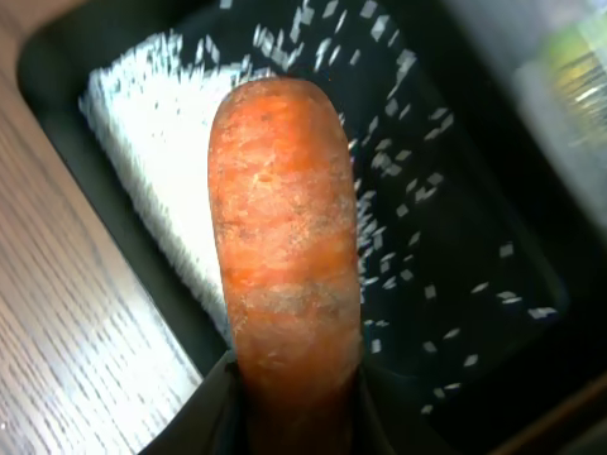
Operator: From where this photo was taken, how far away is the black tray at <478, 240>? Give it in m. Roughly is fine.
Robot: About 0.23 m
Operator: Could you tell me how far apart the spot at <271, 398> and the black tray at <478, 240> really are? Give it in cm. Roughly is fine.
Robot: About 18 cm
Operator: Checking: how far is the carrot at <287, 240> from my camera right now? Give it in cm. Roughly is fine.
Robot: About 7 cm
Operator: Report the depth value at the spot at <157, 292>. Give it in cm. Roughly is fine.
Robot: About 19 cm
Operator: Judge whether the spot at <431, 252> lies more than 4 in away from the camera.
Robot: Yep
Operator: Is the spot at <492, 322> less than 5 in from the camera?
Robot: Nope
